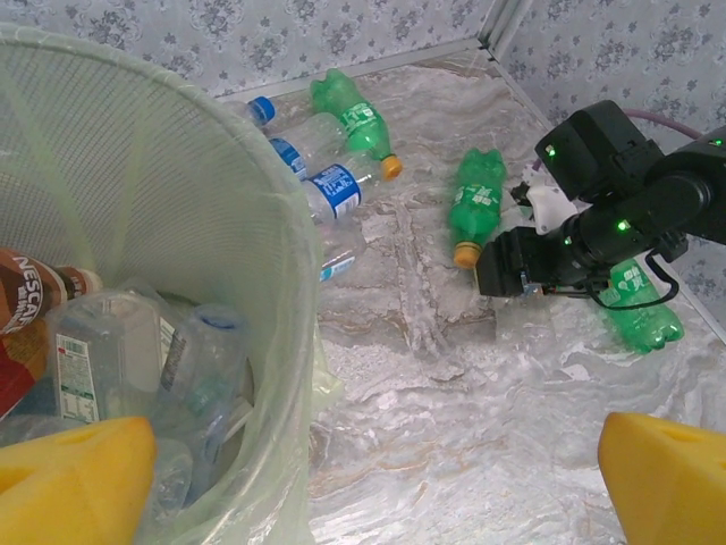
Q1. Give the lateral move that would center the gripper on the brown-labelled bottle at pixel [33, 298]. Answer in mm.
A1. Left by 220 millimeters

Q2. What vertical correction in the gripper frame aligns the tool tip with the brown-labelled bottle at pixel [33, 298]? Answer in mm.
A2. Down by 66 millimeters

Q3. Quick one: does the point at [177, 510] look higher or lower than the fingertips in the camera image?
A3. Lower

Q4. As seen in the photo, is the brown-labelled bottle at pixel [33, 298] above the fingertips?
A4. Yes

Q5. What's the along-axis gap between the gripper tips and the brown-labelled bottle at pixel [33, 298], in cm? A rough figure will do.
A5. Approx. 18 centimeters

